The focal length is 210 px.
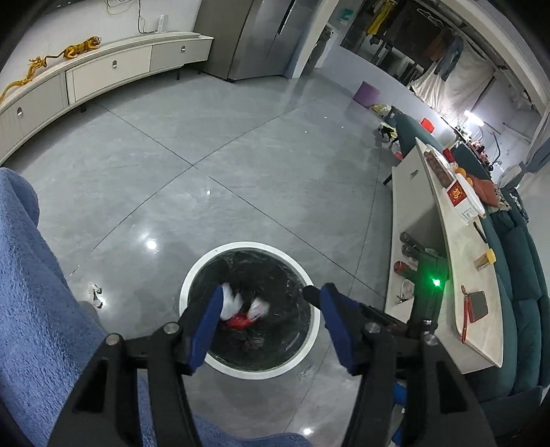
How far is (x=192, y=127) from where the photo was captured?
0.961 metres

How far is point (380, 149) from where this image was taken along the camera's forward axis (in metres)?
1.749

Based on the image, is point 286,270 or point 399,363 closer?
point 399,363

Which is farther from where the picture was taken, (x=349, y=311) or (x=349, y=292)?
(x=349, y=292)

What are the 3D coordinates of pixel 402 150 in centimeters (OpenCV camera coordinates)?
(114.3, -71.8, 149.9)

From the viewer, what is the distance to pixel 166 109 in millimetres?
987

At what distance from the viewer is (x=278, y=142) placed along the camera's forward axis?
3.690 feet

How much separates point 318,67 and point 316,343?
385.4 cm

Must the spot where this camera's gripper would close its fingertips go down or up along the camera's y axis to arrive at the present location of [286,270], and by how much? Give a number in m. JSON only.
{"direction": "down", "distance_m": 0.044}

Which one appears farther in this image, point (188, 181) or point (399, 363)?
point (188, 181)

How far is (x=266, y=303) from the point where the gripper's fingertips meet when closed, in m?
0.387

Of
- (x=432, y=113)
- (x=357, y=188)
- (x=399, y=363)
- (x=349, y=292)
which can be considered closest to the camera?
(x=399, y=363)

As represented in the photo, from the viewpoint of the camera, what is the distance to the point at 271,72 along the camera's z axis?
1743mm

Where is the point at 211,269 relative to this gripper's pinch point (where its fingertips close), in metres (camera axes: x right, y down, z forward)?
(-0.112, 0.035, 0.249)

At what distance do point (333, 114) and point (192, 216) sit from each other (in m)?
1.767

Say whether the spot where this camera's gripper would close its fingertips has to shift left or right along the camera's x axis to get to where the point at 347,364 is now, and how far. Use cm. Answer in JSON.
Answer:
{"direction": "right", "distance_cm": 2.9}

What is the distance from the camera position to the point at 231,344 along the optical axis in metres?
0.426

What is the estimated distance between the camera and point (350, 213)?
1.013 m

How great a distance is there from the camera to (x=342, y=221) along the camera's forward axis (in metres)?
0.956

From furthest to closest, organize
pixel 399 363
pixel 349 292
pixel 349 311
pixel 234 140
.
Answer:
pixel 234 140
pixel 349 292
pixel 349 311
pixel 399 363

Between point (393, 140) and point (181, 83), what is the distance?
2.269 metres

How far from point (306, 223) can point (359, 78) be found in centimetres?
337.1

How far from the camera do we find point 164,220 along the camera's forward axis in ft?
2.136

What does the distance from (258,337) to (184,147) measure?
0.848 meters

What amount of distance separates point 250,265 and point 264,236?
0.321 m

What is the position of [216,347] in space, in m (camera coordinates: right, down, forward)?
(-0.123, 0.255, 0.403)

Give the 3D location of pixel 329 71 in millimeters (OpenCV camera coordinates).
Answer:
(985, -2763, 2757)
